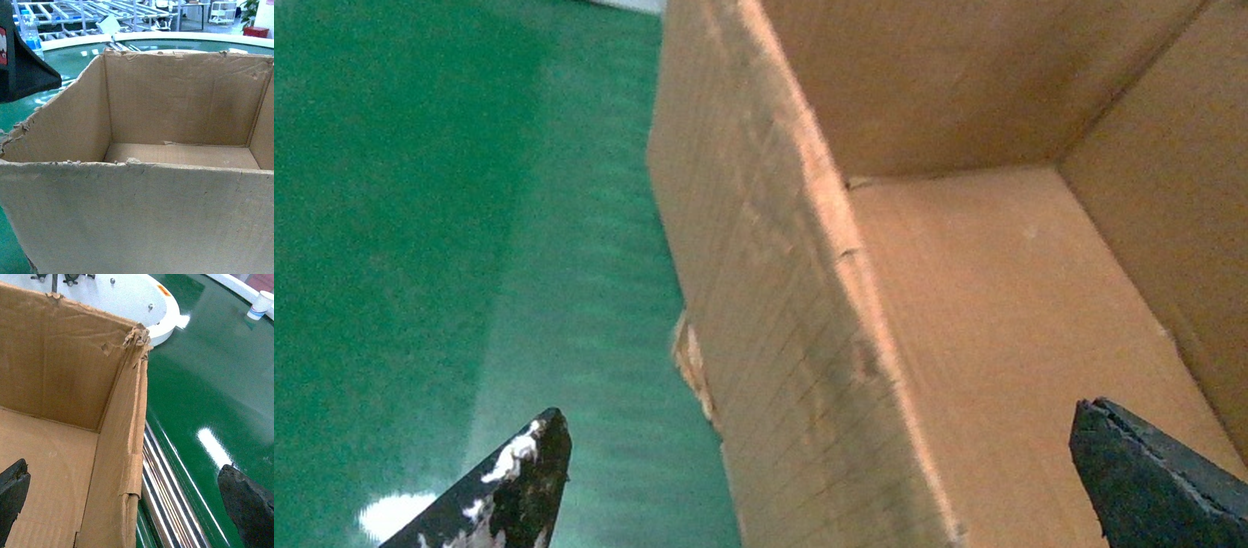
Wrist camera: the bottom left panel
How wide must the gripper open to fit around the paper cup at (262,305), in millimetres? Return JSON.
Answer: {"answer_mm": 61}
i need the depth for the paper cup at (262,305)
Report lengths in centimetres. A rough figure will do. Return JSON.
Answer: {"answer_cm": 90}
